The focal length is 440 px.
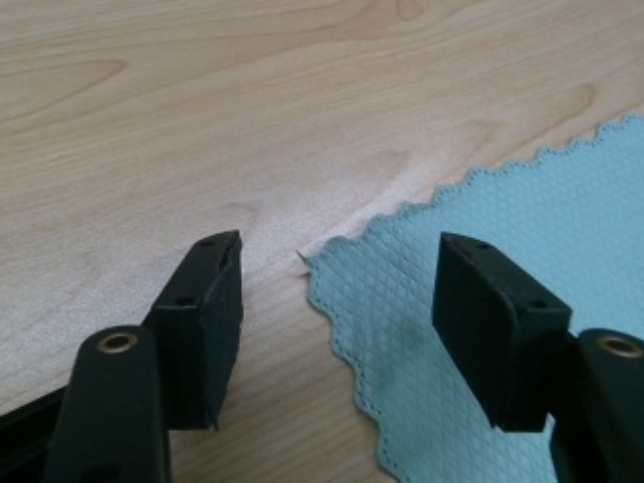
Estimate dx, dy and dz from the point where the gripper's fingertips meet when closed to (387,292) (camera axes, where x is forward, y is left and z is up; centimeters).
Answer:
(0.3, -1.4, -0.6)

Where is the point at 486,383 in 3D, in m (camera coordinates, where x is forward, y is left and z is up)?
(0.077, -0.028, -0.024)

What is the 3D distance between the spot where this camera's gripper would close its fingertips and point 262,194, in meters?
0.030

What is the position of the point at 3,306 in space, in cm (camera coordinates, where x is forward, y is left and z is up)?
(9.9, 7.6, -1.6)

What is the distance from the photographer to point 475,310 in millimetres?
80

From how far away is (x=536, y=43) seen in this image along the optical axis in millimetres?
170

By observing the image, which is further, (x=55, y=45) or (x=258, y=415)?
(x=55, y=45)

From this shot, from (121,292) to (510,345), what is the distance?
0.283ft

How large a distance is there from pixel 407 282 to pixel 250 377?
4.8 cm

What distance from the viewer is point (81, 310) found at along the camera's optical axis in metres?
0.101

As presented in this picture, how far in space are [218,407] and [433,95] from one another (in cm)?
12.1

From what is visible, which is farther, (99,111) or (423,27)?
(423,27)

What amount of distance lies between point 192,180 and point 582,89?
0.143 meters

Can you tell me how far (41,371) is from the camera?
0.095 m

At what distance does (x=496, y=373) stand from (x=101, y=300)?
8.8 cm

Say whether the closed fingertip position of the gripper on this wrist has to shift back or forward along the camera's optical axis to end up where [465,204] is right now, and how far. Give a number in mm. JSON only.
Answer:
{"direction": "forward", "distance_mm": 19}

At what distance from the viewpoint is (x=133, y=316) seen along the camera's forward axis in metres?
0.103

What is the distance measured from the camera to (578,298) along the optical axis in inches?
4.99

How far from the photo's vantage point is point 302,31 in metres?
0.152

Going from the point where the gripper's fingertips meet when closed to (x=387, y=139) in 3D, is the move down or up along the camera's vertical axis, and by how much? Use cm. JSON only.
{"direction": "up", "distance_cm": 3.9}

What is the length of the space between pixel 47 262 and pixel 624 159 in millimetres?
180

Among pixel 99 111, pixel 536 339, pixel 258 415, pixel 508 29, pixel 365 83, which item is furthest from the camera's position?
pixel 508 29

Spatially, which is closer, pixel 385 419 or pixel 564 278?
pixel 385 419

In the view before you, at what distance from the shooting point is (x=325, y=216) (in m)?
0.123

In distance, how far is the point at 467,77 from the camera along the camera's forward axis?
6.15 inches

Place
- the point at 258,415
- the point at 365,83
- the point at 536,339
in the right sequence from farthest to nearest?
the point at 365,83
the point at 258,415
the point at 536,339

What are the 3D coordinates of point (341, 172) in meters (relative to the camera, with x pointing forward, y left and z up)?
(0.131, -0.005, 0.021)
